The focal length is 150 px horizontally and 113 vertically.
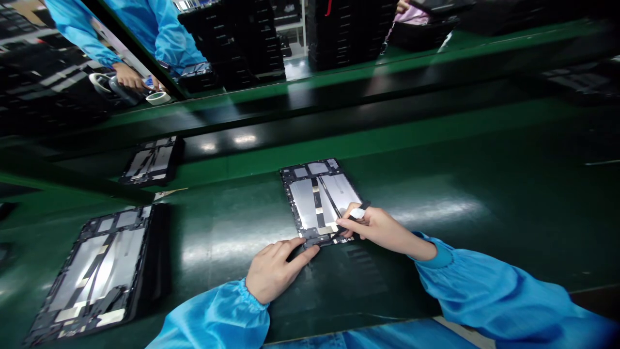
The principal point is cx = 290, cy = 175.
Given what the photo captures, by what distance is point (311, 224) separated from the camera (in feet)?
1.006

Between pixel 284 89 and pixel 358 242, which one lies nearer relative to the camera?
pixel 358 242

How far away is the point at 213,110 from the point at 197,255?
0.846m

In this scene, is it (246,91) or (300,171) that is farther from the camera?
(246,91)

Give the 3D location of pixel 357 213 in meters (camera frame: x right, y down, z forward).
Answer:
(0.110, 0.082, 0.252)

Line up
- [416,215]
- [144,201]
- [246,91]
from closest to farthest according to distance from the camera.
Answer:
[416,215]
[144,201]
[246,91]

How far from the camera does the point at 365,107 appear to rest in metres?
0.999

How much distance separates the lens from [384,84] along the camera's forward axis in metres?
0.891

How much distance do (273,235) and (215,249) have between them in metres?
0.126

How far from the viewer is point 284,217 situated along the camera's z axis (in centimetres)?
34.5

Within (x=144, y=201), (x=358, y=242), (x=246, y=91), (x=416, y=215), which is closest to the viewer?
(x=358, y=242)

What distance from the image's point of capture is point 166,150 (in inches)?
20.52

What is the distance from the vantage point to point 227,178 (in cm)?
43.7

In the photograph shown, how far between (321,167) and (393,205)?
7.47 inches

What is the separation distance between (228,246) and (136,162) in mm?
481

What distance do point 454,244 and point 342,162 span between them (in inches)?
11.87

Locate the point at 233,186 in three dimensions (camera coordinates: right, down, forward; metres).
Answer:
(-0.153, 0.040, 0.416)

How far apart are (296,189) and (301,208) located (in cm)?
6.2

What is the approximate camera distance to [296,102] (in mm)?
893

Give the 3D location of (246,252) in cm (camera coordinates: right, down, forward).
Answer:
(-8.8, 20.5, 31.2)

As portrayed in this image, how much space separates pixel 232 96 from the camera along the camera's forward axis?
2.548ft

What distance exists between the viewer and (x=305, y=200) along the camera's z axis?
338mm
